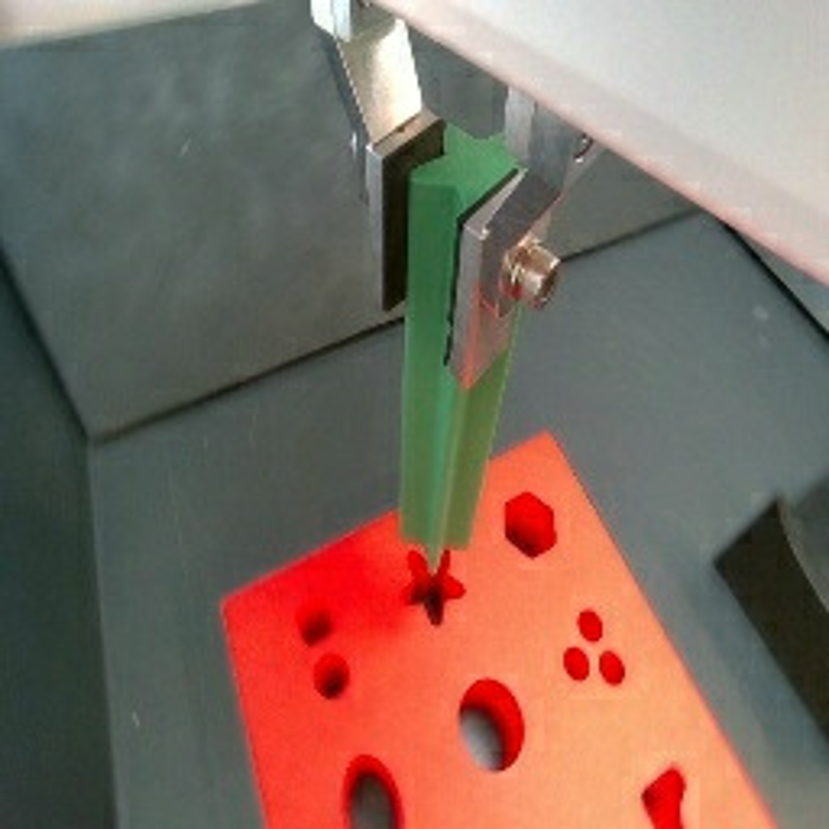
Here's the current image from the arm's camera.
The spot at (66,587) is 2.9cm above the tabletop.
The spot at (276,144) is 10.6cm above the tabletop.
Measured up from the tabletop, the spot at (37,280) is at 8.0cm.
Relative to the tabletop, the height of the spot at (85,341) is 4.9cm.
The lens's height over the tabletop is 33.7cm.
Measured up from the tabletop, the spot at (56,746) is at 4.1cm.
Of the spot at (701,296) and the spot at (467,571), the spot at (701,296) is lower.
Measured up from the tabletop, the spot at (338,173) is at 8.6cm.
